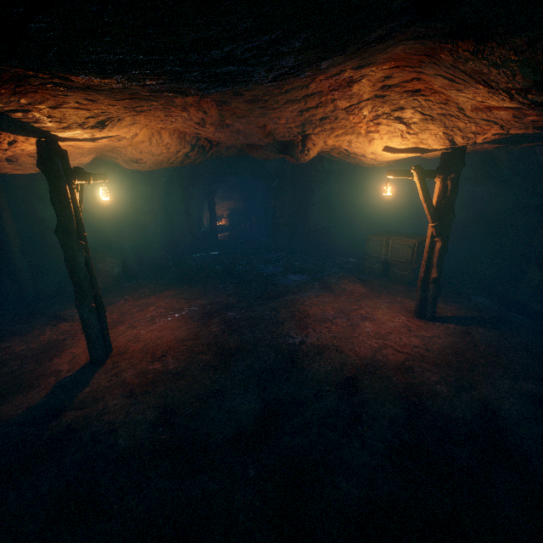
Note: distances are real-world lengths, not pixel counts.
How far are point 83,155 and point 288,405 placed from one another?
8.62m

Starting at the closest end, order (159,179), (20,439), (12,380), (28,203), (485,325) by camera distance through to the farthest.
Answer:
(20,439), (12,380), (485,325), (28,203), (159,179)

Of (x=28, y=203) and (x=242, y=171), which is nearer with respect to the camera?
(x=28, y=203)

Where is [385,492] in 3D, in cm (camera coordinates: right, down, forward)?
(150, 290, 356)

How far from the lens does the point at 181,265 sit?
13.7 meters

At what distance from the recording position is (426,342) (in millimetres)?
6914

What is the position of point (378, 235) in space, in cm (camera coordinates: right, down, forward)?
(469, -158, 1186)

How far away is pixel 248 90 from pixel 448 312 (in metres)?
8.33

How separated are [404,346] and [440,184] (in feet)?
13.9

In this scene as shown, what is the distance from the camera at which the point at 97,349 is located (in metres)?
6.25

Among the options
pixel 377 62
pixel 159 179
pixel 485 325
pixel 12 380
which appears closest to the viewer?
pixel 377 62

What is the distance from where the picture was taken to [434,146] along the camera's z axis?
248 inches

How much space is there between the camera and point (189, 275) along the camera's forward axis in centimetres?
1239

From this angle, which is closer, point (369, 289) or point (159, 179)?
point (369, 289)

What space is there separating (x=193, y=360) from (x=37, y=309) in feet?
21.9

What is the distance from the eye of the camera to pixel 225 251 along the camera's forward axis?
16328mm

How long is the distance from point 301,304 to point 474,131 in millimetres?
6002

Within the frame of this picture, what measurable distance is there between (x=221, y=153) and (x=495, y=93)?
782cm

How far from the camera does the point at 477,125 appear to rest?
4.85m

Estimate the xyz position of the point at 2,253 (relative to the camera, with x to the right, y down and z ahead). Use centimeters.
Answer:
(-905, -61, 912)

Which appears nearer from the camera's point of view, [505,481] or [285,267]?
[505,481]

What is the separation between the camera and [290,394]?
5266mm

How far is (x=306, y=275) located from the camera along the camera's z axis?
12.2 metres
